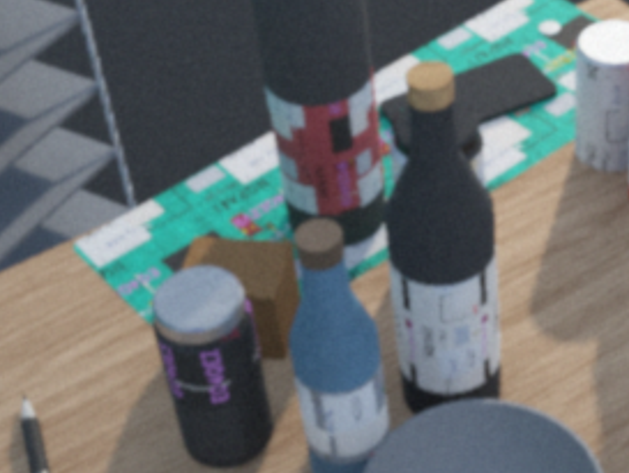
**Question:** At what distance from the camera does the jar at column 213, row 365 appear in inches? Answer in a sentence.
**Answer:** The depth at the jar at column 213, row 365 is 38.5 inches.

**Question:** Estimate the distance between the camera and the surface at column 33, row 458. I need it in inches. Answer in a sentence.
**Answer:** From the lens, the surface at column 33, row 458 is about 42.2 inches away.

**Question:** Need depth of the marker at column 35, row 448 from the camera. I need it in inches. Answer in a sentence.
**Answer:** Measured from the camera, the marker at column 35, row 448 is 42.4 inches away.

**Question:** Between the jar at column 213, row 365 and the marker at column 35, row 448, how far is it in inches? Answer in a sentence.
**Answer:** Between the marker at column 35, row 448 and the jar at column 213, row 365, the distance is 7.2 inches.

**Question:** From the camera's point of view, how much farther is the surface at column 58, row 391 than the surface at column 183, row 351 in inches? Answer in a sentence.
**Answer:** Compared with the surface at column 183, row 351, the surface at column 58, row 391 is farther from the lens by 6.5 inches.

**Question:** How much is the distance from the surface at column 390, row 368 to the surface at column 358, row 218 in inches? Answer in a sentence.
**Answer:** The Euclidean distance from the surface at column 390, row 368 to the surface at column 358, row 218 measures 5.8 inches.

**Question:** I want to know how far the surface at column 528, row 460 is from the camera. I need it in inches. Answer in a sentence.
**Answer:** The estimated depth of the surface at column 528, row 460 from the camera is 39.7 inches.

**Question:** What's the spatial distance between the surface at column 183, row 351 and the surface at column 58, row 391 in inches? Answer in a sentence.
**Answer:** In the real scene, the surface at column 183, row 351 and the surface at column 58, row 391 are separated by 8.1 inches, point to point.

